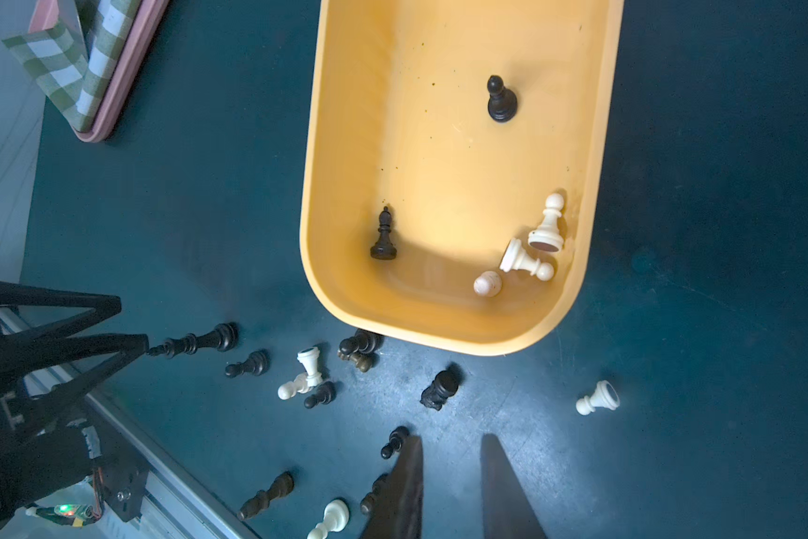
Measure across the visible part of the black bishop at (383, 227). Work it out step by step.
Real span ≈ 4.0 cm
Edge pixels: (383, 206), (383, 260)
Span in pixels = 260 − 206 = 54 px
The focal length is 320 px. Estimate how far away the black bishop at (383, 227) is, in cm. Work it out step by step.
Distance from the camera = focal length × real span ÷ span in pixels = 320 × 4.0 ÷ 54 = 23.7 cm
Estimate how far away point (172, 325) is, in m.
0.348
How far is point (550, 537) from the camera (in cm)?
21.0
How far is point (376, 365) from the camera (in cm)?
25.7
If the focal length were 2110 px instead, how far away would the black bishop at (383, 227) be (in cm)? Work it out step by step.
Distance from the camera = focal length × real span ÷ span in pixels = 2110 × 4.0 ÷ 54 = 156.3 cm
